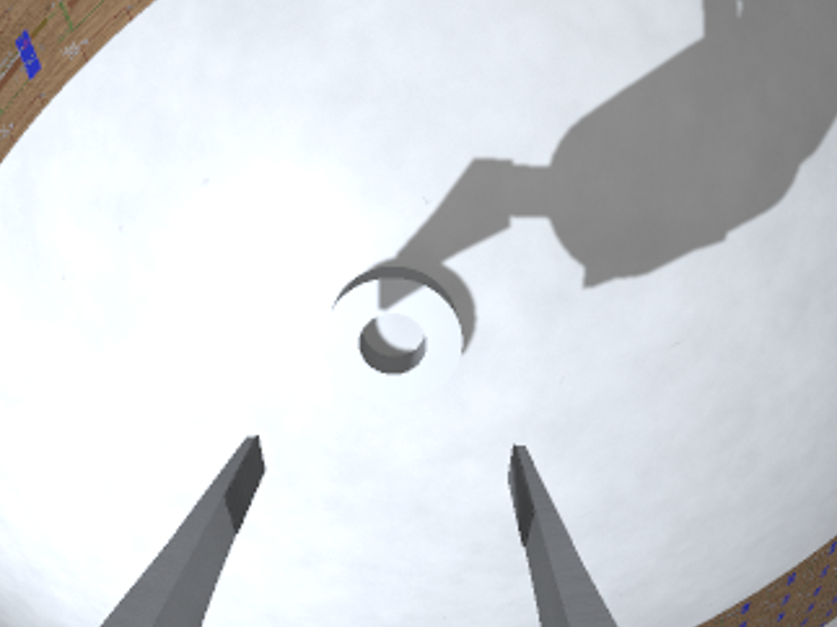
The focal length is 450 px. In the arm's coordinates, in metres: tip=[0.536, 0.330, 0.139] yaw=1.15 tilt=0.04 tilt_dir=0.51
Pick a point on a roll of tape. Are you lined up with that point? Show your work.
Roll of tape: at (384, 369)
Spot straight below the gripper: (393, 324)
Offset right in the image ≈ -0.004 m
Offset up in the image ≈ -0.017 m
Image right, in the arm's axes = (cos(yaw), sin(yaw)) = (cos(1.15), sin(1.15)) = (0.408, 0.913)
Image up, in the arm's axes = (-sin(yaw), cos(yaw)) = (-0.913, 0.408)
Move = offset right × image right + offset up × image up = -0.004 × (0.408, 0.913) + (-0.017) × (-0.913, 0.408) = (0.014, -0.011) m
New position = tip + move = (0.536, 0.330) + (0.014, -0.011) = (0.550, 0.319) m
Length of the move = √(0.014² + (-0.011)²) = 0.018 m
Lined up (within 0.02 m)? 0.018 < 0.02, so yes
